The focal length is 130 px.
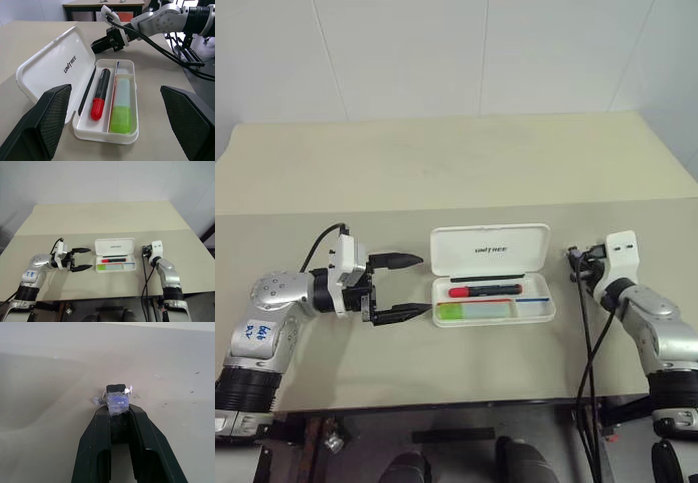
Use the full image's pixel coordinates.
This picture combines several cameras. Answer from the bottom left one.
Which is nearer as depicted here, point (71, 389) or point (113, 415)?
point (113, 415)

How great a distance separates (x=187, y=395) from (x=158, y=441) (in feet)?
0.291

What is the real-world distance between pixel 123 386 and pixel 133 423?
0.123 feet

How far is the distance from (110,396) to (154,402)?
5.3 cm

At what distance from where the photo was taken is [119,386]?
99mm

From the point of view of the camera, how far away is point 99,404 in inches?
4.57

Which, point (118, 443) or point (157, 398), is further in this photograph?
point (157, 398)

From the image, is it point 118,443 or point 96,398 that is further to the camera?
point 96,398

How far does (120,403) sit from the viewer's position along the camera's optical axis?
0.084 metres

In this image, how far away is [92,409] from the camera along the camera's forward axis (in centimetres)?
11.4

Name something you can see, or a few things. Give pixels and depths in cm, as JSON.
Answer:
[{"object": "small grey block", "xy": [117, 403], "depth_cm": 8.4}]

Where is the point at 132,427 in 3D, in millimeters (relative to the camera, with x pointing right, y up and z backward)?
(15, -13, -72)

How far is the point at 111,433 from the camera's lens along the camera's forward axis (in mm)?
81

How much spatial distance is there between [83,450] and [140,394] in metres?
0.083

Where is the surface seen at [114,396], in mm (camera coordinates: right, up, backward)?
(5, 4, -87)

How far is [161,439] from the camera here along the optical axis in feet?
0.205

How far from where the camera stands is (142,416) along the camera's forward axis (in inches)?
2.82

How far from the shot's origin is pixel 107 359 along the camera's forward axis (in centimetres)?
16.3
